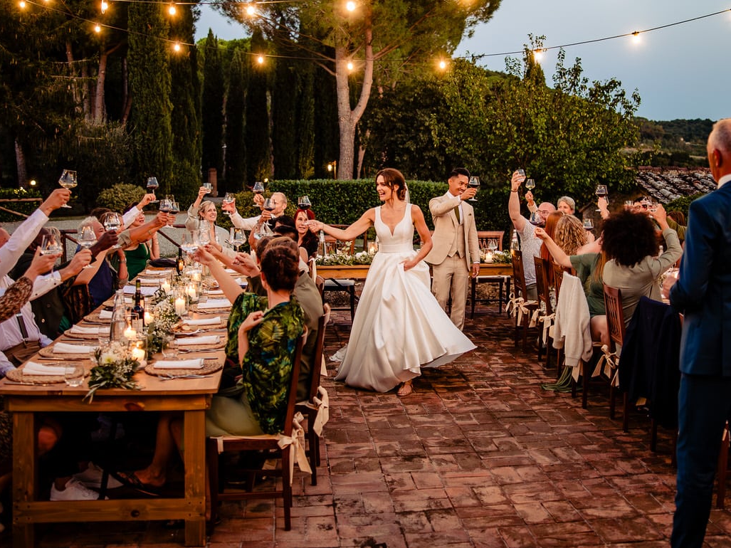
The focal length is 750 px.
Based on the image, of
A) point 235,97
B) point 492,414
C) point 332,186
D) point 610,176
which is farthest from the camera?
point 235,97

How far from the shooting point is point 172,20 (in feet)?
83.8

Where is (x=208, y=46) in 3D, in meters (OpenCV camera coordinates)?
(-5.99, -8.74, 29.11)

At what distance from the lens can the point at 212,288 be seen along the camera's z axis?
6264 millimetres

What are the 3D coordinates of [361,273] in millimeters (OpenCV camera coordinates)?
(-27, -8, 7681)

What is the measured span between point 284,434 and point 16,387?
1.15 m

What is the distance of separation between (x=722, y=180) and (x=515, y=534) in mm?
1874

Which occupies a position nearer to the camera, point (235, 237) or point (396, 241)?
point (396, 241)

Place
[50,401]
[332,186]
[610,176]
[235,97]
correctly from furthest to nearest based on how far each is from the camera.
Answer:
1. [235,97]
2. [332,186]
3. [610,176]
4. [50,401]

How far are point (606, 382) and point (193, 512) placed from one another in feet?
12.7

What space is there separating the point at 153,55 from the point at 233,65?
6.41 m

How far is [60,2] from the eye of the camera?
79.1 ft

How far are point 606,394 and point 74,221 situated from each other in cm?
1934

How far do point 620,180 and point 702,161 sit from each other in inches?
371

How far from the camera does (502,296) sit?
391 inches

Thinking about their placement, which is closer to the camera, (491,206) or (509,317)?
(509,317)

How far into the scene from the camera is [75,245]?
14004 mm

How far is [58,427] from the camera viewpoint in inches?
147

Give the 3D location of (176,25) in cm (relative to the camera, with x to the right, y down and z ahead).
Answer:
(-647, -860, 2627)

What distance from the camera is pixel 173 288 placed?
18.6ft

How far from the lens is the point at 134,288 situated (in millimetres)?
4924

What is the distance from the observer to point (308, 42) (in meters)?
22.2

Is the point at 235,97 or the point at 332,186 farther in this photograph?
the point at 235,97
